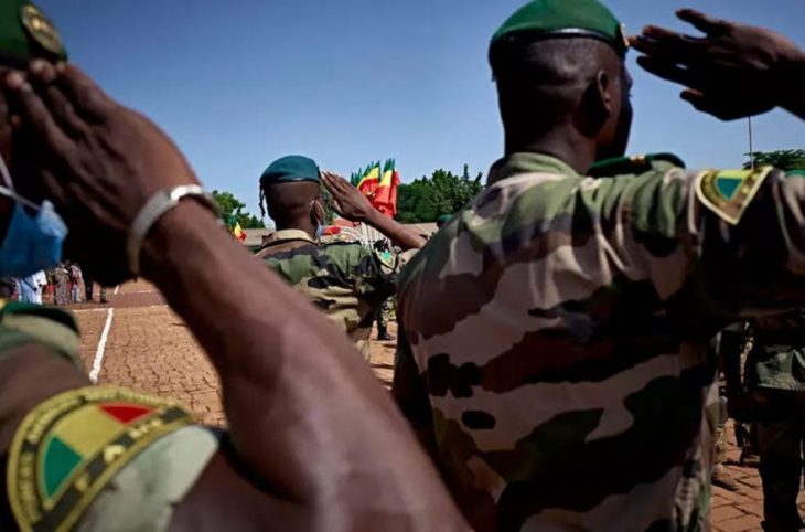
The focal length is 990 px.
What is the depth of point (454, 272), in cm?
206.0
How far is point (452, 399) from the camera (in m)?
2.10
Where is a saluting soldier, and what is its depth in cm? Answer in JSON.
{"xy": [333, 262], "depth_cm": 363.0}
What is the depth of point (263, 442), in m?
1.45
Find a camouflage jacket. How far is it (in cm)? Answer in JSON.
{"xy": [335, 279], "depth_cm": 362.7}
